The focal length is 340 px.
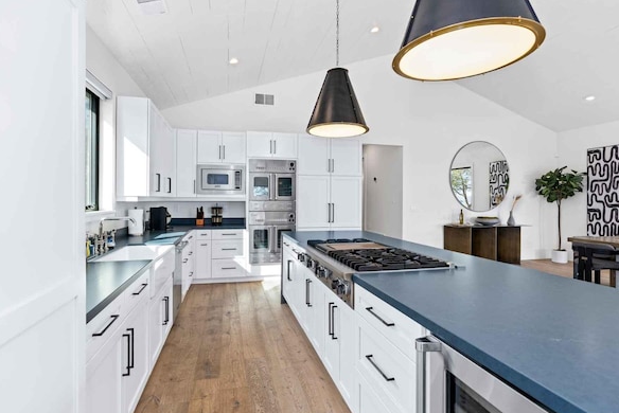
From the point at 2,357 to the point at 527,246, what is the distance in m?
8.41

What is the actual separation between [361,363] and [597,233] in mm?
7084

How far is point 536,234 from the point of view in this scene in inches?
286

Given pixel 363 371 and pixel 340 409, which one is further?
pixel 340 409

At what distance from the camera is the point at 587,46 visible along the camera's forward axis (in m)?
4.86

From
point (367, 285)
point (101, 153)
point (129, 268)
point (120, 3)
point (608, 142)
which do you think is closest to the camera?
point (367, 285)

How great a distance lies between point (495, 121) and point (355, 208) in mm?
3883

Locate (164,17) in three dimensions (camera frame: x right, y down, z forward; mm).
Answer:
(-1228, -1602, 2804)

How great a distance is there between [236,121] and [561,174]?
641 cm

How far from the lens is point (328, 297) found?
224cm

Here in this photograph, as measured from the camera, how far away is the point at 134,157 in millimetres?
3299

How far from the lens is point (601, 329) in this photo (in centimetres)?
99

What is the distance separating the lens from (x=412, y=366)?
47.2 inches

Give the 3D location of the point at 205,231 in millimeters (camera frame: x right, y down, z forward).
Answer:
(-1558, 371, 4939)

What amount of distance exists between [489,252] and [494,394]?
21.4 feet

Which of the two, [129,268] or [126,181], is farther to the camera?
[126,181]

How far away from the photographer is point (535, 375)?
73 cm

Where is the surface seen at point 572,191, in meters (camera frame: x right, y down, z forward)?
(5.08, -0.30, 6.65)

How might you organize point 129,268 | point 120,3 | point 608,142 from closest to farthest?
point 129,268
point 120,3
point 608,142

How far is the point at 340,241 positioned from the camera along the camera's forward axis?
290 centimetres

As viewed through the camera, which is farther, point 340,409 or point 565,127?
point 565,127

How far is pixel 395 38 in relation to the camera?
5.34m

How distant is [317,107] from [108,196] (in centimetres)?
220
